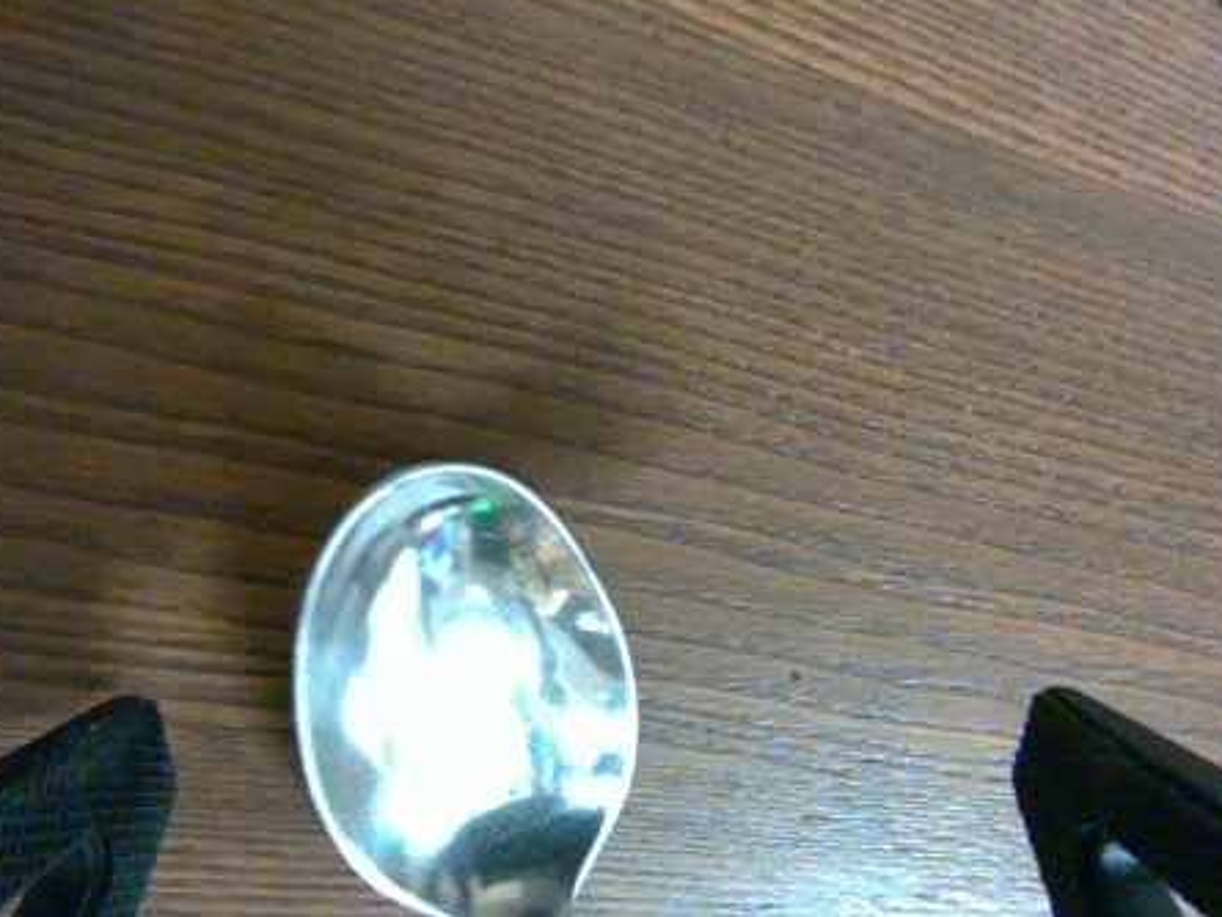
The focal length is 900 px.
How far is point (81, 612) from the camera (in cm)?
10.6
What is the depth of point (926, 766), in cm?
13.9
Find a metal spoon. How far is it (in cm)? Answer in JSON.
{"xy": [466, 673], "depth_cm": 10.9}
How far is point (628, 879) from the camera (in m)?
0.124
